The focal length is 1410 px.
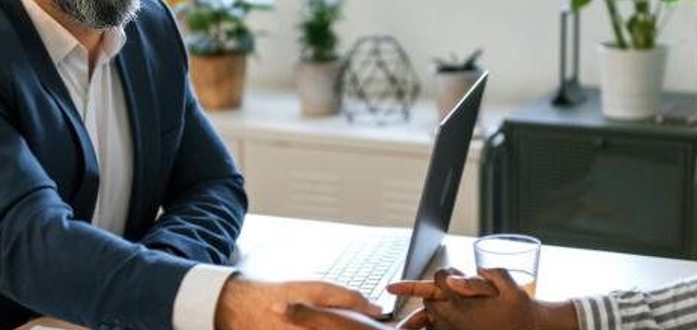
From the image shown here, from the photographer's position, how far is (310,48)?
12.2ft

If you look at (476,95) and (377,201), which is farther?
(377,201)

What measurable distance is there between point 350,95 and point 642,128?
99 cm

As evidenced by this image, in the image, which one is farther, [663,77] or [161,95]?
[663,77]

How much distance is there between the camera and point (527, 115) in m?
3.31

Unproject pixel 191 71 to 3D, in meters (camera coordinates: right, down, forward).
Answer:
(-0.41, -0.25, 3.75)

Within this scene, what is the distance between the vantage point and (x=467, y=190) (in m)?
3.38

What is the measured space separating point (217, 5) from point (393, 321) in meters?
2.05

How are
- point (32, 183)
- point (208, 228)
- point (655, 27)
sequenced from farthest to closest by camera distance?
point (655, 27), point (208, 228), point (32, 183)

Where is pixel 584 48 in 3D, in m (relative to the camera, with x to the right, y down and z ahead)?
(0.62, -0.30, 3.64)

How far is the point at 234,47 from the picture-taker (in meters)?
3.74

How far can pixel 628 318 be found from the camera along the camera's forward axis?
1707 millimetres

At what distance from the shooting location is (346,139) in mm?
3534

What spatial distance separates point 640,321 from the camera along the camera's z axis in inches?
67.3

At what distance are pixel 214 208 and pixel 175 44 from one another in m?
0.31

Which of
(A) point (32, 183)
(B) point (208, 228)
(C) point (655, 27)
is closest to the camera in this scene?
(A) point (32, 183)

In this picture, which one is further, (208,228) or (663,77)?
(663,77)

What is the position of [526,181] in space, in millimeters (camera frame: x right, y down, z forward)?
(416, 39, 3277)

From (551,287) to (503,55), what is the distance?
1.92 m

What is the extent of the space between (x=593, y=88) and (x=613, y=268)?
1693mm

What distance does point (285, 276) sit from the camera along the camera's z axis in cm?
198

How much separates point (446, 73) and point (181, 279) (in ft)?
6.45

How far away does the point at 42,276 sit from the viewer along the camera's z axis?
1679mm
